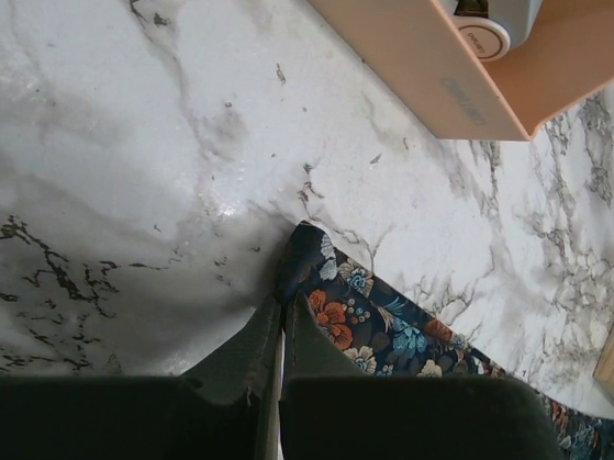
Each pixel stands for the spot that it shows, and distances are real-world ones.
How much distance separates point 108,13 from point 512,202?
0.233 metres

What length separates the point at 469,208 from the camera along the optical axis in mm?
230

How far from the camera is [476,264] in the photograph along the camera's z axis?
245 millimetres

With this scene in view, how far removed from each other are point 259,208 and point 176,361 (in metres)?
0.058

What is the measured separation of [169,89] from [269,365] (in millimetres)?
82

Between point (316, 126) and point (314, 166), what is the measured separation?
1.4 centimetres

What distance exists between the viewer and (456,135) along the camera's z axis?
0.625 feet

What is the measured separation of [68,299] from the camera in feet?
0.376

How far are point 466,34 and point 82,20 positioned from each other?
0.143 metres

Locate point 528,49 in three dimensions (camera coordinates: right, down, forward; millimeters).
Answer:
(96, -78, 187)

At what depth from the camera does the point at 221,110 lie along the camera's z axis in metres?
0.133

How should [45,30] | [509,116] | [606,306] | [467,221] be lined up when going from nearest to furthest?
[45,30] < [509,116] < [467,221] < [606,306]

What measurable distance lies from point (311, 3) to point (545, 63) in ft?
0.337

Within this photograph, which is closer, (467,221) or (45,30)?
(45,30)

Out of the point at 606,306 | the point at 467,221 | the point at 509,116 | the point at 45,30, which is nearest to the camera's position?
the point at 45,30

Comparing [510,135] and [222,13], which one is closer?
[222,13]

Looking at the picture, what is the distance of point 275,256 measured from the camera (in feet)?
0.510

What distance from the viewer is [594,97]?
307 millimetres

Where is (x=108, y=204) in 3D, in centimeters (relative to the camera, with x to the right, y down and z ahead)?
(-5.4, -0.7, 11.7)

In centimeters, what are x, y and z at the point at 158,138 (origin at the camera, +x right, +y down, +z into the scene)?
(-4.2, -2.6, 12.3)

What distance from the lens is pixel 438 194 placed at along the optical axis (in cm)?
21.1

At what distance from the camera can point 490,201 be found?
242 millimetres

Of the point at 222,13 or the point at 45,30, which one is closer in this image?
the point at 45,30
